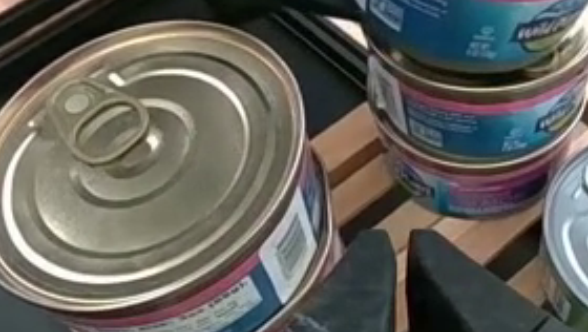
(1) How far away does the spot at pixel (217,141) sit from the point where this was shot?
Solution: It's about 6.7 inches away.
(2) please estimate depth for the spot at pixel (586,251)
Solution: The camera is 9.0 inches from the spot at pixel (586,251).
(3) Compute the depth of the spot at pixel (194,97) in camera coordinates.
Solution: Depth: 7.0 inches.
(4) Would you say the spot at pixel (559,131) or the spot at pixel (324,328) is farther from the camera?
Solution: the spot at pixel (559,131)
(5) Say whether the spot at pixel (110,99) is located less than 10 inches from the camera that shot this. Answer yes or no.
Solution: Yes.
(6) The spot at pixel (540,55) closer than 20 inches to the lens? Answer yes or no.
Solution: Yes.
